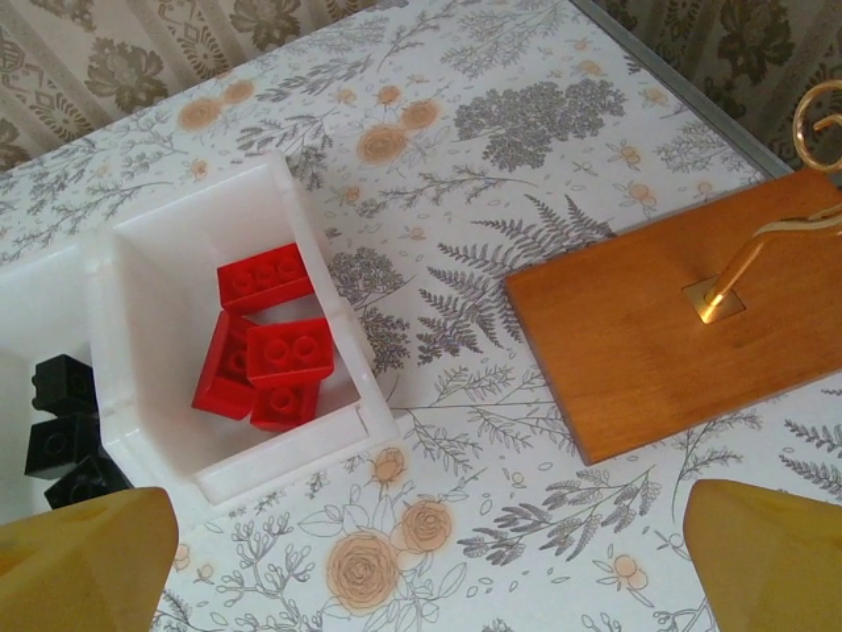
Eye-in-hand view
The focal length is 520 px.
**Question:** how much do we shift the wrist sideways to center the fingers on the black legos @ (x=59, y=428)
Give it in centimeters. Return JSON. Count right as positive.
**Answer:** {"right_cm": -22.3}

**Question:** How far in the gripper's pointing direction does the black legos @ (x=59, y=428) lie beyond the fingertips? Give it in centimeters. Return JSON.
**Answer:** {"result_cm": 18.4}

